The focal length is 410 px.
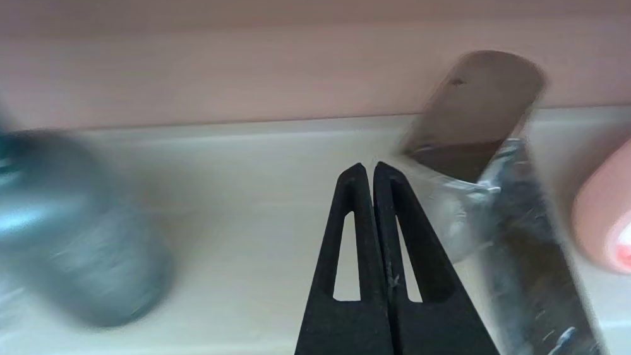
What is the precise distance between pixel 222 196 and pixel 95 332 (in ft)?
0.447

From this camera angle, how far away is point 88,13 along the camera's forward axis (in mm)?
257

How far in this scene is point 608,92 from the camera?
0.297m

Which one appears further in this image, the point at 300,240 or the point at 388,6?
the point at 300,240

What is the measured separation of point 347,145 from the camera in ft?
1.051

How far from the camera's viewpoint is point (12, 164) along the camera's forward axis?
0.662ft

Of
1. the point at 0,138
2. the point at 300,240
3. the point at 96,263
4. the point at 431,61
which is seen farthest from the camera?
the point at 300,240

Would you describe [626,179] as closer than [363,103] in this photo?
Yes

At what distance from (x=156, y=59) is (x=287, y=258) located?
17.3 cm

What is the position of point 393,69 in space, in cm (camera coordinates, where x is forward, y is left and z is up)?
(28.5, -5.4, 7.4)

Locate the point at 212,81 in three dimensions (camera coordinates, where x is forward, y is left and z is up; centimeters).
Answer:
(29.0, 7.1, 6.6)

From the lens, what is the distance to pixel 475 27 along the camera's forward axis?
264mm

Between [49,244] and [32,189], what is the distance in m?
0.030

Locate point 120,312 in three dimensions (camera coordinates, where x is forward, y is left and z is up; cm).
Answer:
(27.3, 12.9, -9.0)

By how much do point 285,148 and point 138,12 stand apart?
0.131 m

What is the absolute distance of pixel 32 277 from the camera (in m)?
0.229

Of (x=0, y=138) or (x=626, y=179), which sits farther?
(x=626, y=179)

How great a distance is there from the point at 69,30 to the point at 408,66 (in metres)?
0.218

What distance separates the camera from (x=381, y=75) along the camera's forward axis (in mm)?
288

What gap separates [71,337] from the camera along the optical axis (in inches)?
11.82

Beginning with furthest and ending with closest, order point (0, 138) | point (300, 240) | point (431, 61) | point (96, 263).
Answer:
point (300, 240)
point (431, 61)
point (96, 263)
point (0, 138)

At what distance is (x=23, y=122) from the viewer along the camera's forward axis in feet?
1.034

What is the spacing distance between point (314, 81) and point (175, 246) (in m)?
0.178
